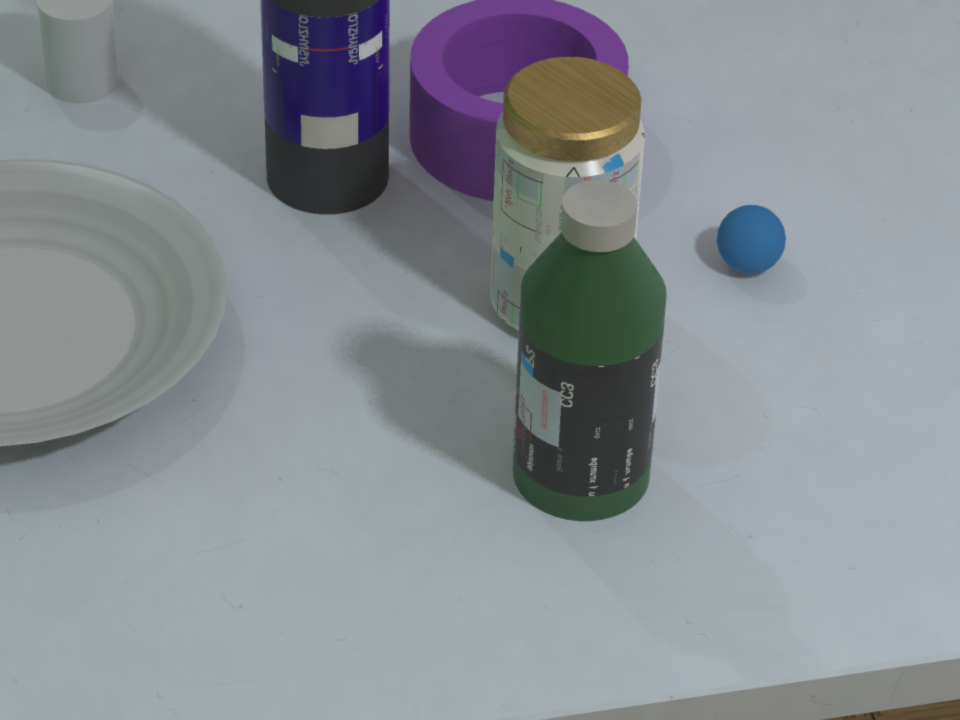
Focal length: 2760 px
more remote of the spot at [598, 464] and the spot at [250, 0]: the spot at [250, 0]
range the ball located at [751, 239] to the bottle located at [588, 361]: 0.19 m
spatial distance the spot at [504, 68] to the spot at [42, 189]: 0.25 m
depth to the ball located at [751, 239]: 1.28 m
which farther the bottle located at [588, 361] vs the spot at [504, 68]: the spot at [504, 68]
3D dist the spot at [737, 364] to the spot at [618, 98]: 0.14 m
depth at the spot at [737, 364]: 1.26 m
sensor-to-spot at [618, 98] distance: 1.20 m
